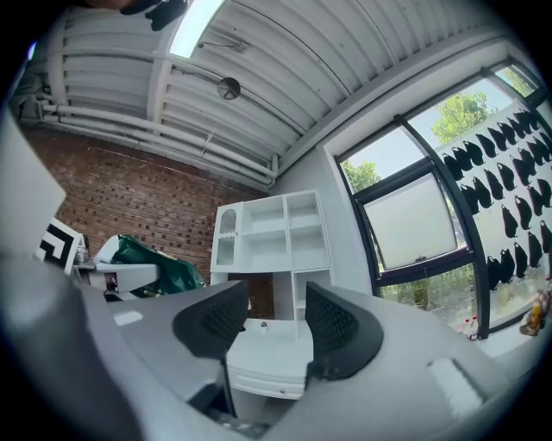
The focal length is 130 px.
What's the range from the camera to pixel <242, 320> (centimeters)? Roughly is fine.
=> 8 cm
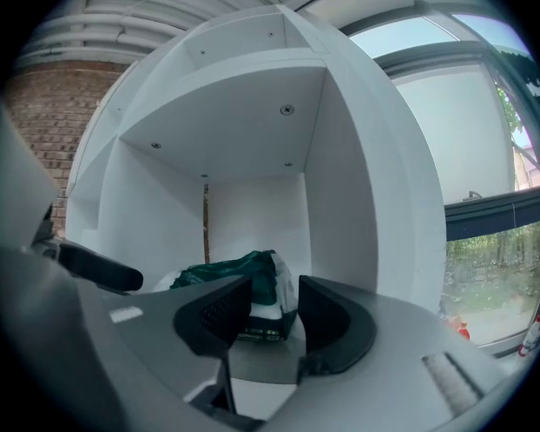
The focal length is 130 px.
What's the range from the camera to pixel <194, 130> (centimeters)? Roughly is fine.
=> 13 cm
